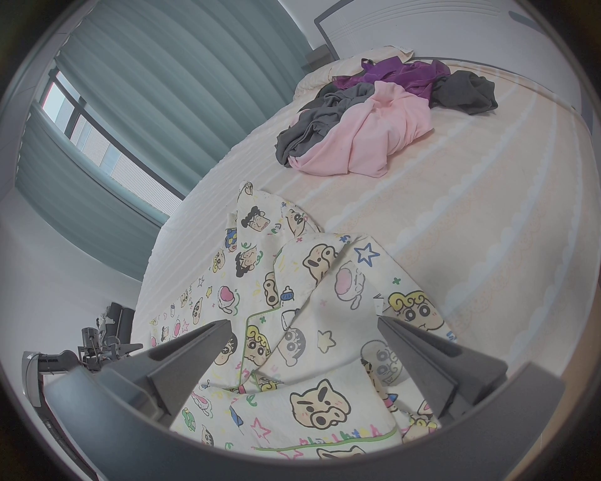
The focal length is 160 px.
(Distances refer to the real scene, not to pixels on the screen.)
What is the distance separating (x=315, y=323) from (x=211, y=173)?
1.085 metres

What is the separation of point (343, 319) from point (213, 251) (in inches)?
12.84

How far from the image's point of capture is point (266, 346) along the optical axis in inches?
6.55

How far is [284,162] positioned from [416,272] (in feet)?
1.113

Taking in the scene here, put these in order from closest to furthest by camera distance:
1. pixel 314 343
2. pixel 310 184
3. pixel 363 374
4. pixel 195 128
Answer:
pixel 363 374, pixel 314 343, pixel 310 184, pixel 195 128

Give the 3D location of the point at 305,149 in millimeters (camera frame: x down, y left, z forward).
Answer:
(-173, -12, 282)

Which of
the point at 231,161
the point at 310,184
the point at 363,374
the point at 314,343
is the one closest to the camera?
the point at 363,374

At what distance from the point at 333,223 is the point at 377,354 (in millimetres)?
159

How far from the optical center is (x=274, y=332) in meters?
0.171

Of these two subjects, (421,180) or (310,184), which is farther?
(310,184)

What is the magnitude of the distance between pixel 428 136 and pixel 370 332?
30.3cm

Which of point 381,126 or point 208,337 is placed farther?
point 381,126

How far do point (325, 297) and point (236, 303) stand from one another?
5.75 inches

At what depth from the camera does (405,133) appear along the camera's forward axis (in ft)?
0.612

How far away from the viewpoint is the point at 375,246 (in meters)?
0.162

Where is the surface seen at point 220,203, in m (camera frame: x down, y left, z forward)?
(-0.121, 0.262, 0.492)

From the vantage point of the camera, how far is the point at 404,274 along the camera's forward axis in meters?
0.134

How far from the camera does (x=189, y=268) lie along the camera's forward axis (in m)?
0.392

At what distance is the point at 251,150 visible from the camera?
636 mm

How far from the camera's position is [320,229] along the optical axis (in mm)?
220

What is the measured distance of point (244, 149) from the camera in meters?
0.737

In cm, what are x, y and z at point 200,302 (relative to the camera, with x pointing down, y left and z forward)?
(12.6, 20.4, 28.6)
